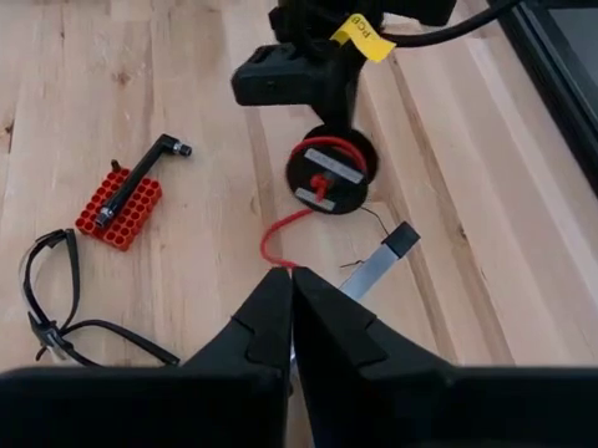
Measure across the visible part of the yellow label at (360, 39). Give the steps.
Real span ≈ 3.2 cm
Endpoints: (343, 24), (383, 59)
Span in pixels = √((383 - 343)² + (59 - 24)²) = 53 px
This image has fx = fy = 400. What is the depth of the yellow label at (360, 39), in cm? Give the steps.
Depth = focal length · real span / span in pixels = 400 · 3.2 / 53 = 24.2 cm
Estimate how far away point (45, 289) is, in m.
0.316
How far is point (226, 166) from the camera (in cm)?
37.2
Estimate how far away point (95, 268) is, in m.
0.326
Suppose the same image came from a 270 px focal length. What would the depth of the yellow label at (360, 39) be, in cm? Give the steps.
Depth = focal length · real span / span in pixels = 270 · 3.2 / 53 = 16.3 cm
